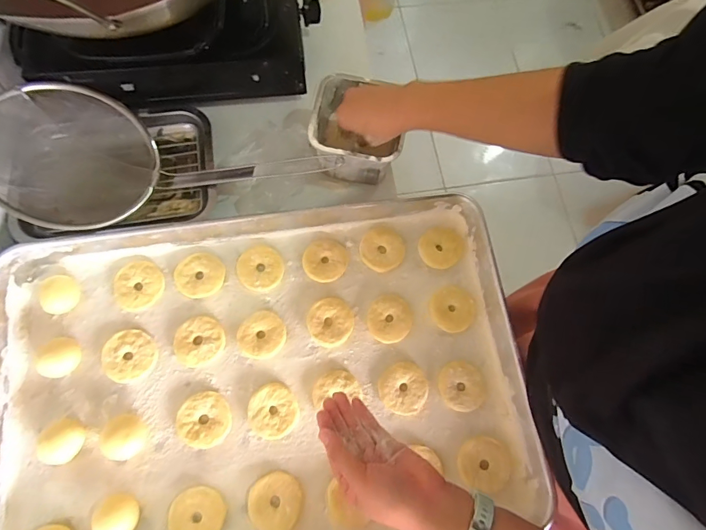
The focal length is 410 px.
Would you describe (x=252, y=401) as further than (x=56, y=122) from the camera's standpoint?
No

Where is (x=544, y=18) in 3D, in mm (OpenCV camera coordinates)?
(723, -924, 1529)

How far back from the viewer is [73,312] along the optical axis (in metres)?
0.514

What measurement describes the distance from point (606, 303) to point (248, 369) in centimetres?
40.4

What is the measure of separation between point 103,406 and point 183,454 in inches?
4.52

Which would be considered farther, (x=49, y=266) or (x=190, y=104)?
(x=190, y=104)

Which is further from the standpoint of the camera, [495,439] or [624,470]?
[495,439]

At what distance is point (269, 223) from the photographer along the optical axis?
530mm

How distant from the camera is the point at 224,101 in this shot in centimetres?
60.8

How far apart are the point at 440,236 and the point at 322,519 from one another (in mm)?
373

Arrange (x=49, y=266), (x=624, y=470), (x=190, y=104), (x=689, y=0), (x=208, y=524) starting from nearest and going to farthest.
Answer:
(x=624, y=470) → (x=208, y=524) → (x=49, y=266) → (x=190, y=104) → (x=689, y=0)

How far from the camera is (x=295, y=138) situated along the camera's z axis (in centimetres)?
56.6

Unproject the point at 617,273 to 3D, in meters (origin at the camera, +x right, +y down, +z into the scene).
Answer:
(0.137, 0.004, 0.210)

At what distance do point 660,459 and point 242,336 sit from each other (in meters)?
0.423

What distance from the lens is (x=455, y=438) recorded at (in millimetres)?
485

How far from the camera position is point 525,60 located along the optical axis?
162.4 centimetres

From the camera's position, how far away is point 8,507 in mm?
437

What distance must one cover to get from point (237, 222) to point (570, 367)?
413 mm

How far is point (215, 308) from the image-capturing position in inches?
20.61

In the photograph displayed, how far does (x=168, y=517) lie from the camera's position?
44.3 centimetres

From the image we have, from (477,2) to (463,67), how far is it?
224mm

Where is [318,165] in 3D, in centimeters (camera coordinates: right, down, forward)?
(-4.6, -13.3, 54.7)

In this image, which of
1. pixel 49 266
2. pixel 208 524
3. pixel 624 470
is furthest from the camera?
pixel 49 266
